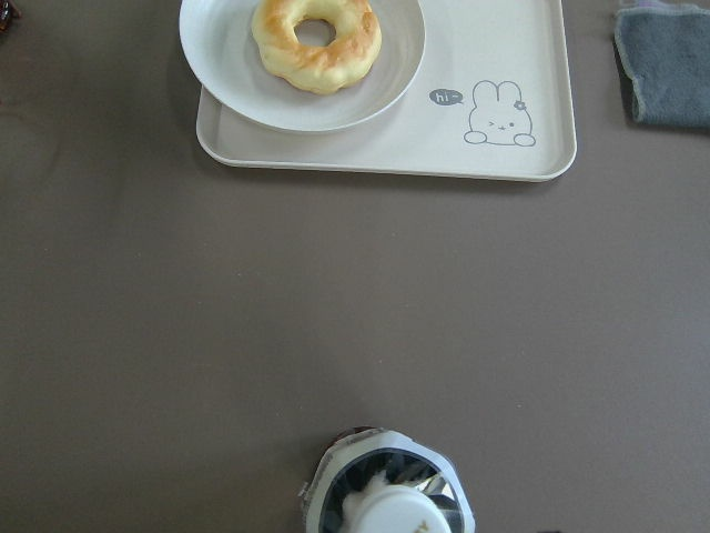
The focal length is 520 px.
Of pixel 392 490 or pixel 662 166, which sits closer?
pixel 392 490

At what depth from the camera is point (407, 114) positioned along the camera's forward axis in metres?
0.43

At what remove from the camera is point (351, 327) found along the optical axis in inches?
14.89

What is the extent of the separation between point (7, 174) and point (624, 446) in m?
0.50

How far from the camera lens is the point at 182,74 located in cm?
43.6

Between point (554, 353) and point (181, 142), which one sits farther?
point (181, 142)

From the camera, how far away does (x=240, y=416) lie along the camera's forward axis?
14.03 inches

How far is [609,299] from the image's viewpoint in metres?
0.39

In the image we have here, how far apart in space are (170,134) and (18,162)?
120 millimetres

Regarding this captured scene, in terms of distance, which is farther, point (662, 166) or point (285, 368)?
point (662, 166)

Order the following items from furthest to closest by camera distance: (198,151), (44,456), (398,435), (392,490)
(198,151) → (44,456) → (398,435) → (392,490)

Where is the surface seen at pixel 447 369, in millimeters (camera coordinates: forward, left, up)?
(372, -66, -72)

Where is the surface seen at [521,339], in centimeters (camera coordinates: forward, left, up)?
(38.1, -12.3, -5.1)

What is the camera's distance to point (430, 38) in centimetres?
45.5

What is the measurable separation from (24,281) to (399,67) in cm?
33.9

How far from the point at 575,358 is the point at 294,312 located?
0.21 meters

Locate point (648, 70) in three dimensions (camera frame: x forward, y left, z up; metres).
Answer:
(0.446, -0.254, 0.173)

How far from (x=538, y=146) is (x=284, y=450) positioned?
1.019 ft

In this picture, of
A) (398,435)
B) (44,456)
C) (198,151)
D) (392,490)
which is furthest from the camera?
(198,151)

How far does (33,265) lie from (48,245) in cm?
1.8

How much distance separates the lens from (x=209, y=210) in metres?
0.40

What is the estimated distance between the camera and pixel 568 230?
0.41 m

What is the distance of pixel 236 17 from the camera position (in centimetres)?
44.0
